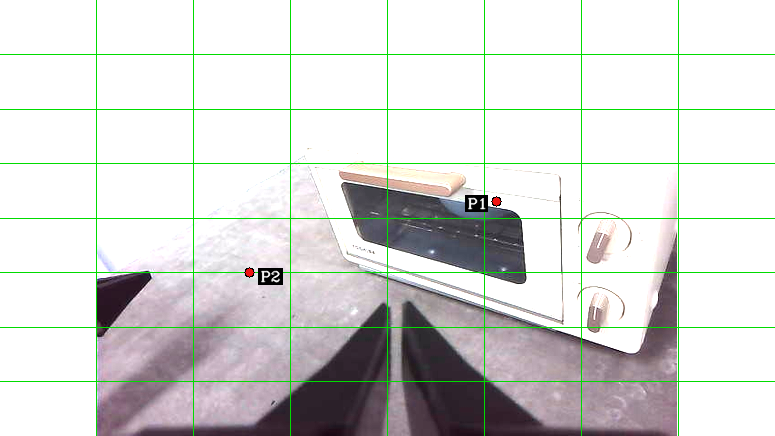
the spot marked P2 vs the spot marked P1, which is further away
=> spot marked P2
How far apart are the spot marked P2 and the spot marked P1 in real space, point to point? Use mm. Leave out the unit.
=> 431
